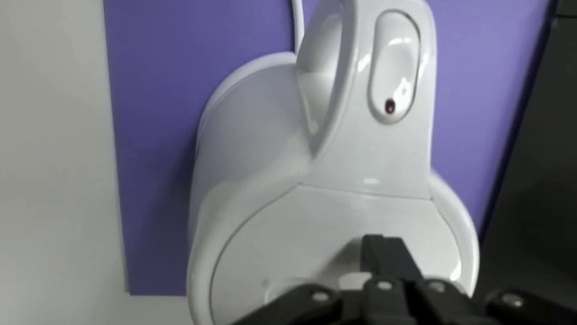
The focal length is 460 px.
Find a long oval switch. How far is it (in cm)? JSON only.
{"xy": [397, 56], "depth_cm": 15.6}
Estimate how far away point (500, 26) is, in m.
0.32
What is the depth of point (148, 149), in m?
0.33
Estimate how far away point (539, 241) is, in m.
0.41
